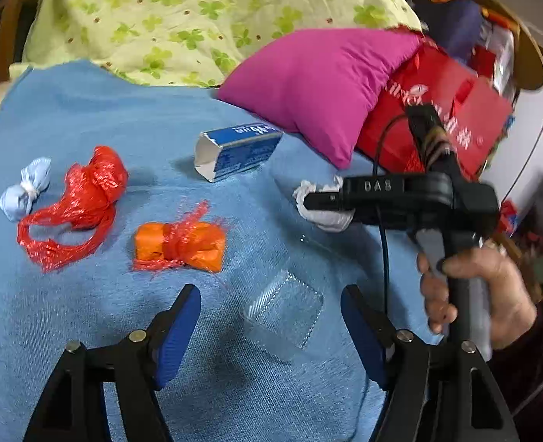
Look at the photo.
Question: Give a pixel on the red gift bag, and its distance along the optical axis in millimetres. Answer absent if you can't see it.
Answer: column 453, row 123, 360 mm

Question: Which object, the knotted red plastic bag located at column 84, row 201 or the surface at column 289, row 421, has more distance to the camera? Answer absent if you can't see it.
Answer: I'd go with the knotted red plastic bag located at column 84, row 201.

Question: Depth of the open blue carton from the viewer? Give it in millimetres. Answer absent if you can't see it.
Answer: Looks like 232 mm.

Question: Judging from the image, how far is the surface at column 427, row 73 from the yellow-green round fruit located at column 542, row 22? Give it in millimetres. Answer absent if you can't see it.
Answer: absent

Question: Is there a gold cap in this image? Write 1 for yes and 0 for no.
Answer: 0

